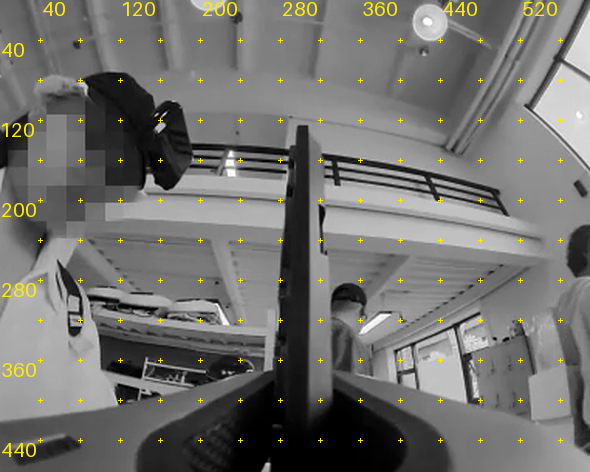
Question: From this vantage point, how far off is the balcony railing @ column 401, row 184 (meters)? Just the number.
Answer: 2.85

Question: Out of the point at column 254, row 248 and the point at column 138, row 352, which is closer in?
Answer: point at column 254, row 248

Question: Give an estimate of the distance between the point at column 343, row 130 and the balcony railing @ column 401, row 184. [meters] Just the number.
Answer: 1.51

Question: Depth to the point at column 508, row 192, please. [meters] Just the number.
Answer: 2.79

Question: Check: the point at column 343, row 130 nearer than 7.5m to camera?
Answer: Yes

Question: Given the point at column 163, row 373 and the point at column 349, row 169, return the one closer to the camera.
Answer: point at column 349, row 169

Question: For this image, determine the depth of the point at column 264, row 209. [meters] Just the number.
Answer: 2.00

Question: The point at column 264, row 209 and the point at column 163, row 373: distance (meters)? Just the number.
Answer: 5.90

